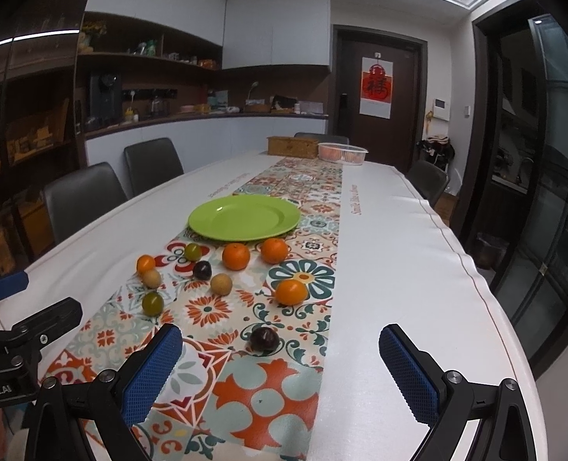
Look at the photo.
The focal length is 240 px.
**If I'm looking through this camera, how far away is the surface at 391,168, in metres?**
Approximately 1.204 metres.

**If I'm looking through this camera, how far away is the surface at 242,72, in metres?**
Approximately 2.113 metres.

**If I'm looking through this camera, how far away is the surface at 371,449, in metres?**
Approximately 0.122 metres.

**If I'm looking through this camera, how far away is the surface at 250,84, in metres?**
Approximately 2.207 metres.

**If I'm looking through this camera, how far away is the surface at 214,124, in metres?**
Approximately 1.857 metres.

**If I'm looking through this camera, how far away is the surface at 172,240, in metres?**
Approximately 0.414 metres.

